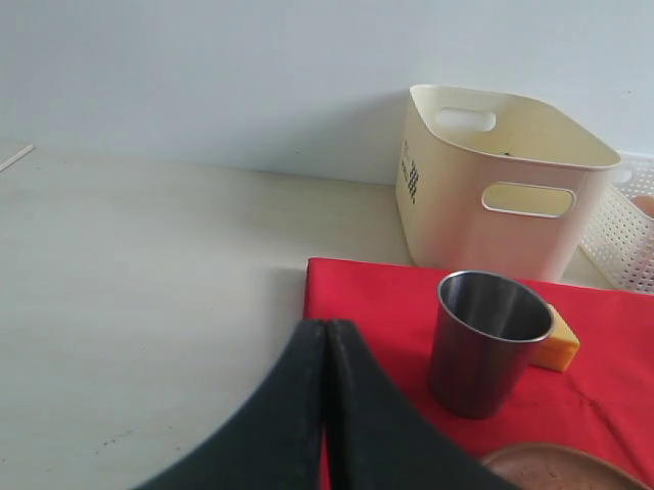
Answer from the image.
Question: how far away is the point at column 315, row 128 from the camera in this shot
[inches] Just the number.
Answer: 26.2

Question: Checking: how far is the point at column 391, row 317 from my camera right now? [inches] Just the number.
Answer: 16.7

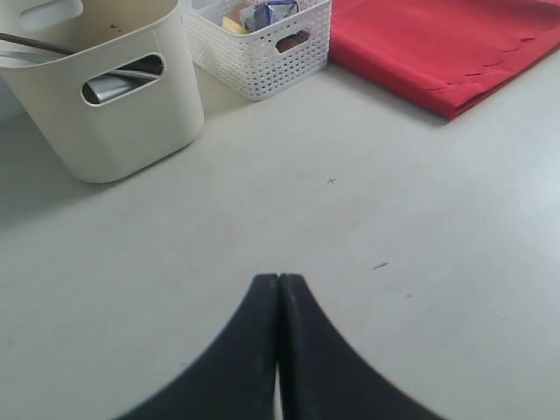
Question: how far away is the point at column 45, row 229 from the camera in this shot
[inches] Just the number.
Answer: 16.7

Question: Checking: how far is the point at column 284, row 100 from my camera right now? [inches] Just the number.
Answer: 21.0

